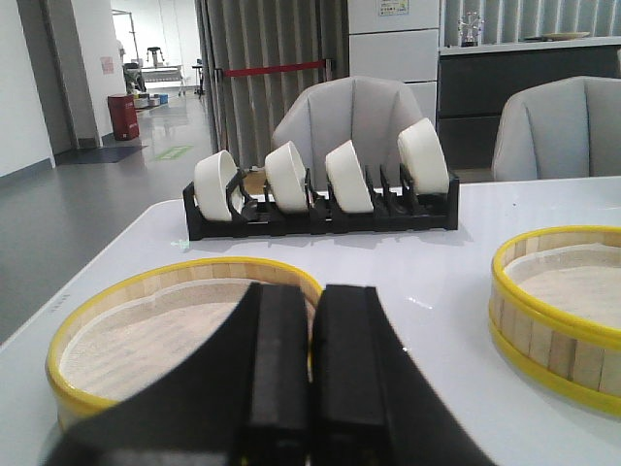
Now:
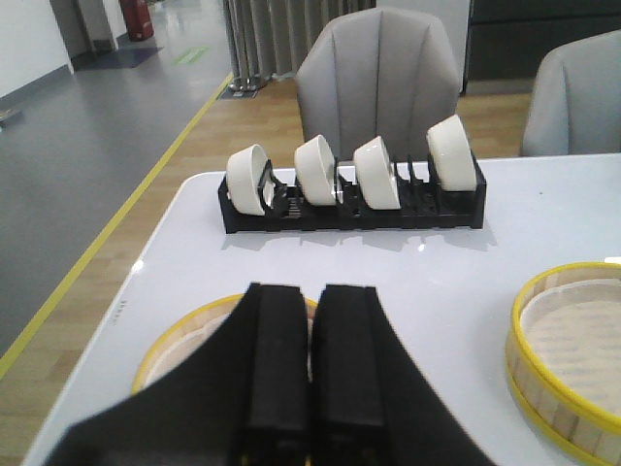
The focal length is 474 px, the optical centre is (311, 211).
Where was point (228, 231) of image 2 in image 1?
[192, 238]
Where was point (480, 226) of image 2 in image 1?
[455, 227]
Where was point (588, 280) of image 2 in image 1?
[569, 246]
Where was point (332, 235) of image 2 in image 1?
[303, 239]
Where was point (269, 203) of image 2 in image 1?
[237, 210]
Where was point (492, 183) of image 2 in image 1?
[465, 197]
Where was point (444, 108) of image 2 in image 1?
hidden
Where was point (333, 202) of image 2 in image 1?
[304, 206]
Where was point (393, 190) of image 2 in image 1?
[365, 190]
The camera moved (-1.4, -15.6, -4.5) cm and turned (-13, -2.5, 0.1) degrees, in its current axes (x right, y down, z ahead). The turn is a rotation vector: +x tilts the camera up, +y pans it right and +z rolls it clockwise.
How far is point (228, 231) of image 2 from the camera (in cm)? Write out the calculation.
In image 1: (192, 238)
Lens distortion: small
With the camera's turn undone = (192, 238) rotated by (13, 2.5, -0.1) degrees = (212, 130)
Parallax in y = 130 - 231 = -101 px
Pixels from centre = 130 - 211 = -81 px
Depth = (focal length × move down - pixels from centre × move ahead) / parallax = (474 × (-15.6) - (-81) × (-4.5)) / (-101) = (-7394.4 - 364.5) / (-101) = -7758.9 / (-101) = 76.8 cm
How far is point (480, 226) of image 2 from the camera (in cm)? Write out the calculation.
In image 1: (455, 227)
Lens distortion: small
With the camera's turn undone = (455, 227) rotated by (13, 2.5, -0.1) degrees = (481, 117)
Parallax in y = 117 - 226 = -109 px
Pixels from centre = 117 - 211 = -94 px
Depth = (focal length × move down - pixels from centre × move ahead) / parallax = (474 × (-15.6) - (-94) × (-4.5)) / (-109) = (-7394.4 - 423) / (-109) = -7817.4 / (-109) = 71.7 cm
